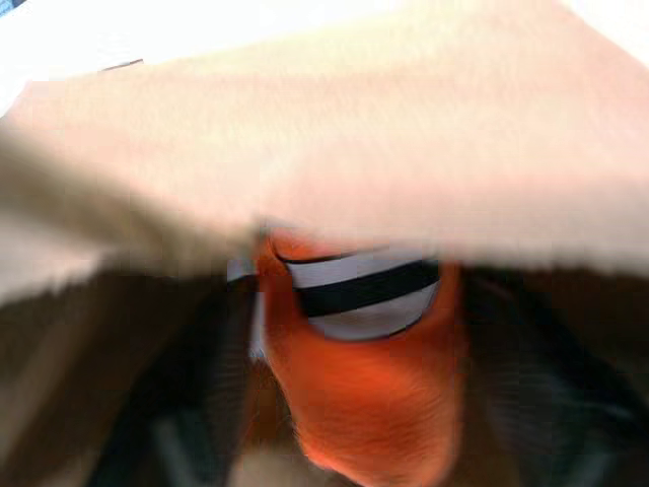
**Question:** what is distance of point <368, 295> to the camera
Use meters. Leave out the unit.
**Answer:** 0.087

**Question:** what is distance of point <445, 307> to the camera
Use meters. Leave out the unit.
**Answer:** 0.089

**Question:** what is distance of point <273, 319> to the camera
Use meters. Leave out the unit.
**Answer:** 0.095

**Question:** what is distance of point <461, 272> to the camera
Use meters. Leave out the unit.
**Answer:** 0.088

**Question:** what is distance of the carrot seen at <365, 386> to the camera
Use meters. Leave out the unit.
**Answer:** 0.087

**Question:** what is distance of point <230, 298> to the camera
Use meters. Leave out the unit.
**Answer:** 0.085

